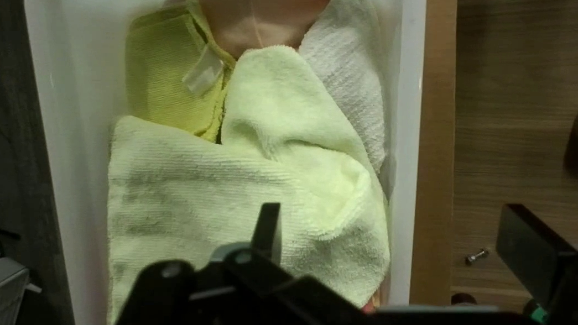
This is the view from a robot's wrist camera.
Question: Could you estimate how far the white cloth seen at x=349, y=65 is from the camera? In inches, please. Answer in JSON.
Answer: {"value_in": 10.8}

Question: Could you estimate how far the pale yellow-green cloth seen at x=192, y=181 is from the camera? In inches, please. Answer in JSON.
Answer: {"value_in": 10.8}

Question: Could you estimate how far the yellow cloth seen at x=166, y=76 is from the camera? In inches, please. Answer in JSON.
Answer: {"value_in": 12.9}

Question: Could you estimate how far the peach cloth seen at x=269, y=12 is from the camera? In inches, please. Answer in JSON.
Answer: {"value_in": 11.4}

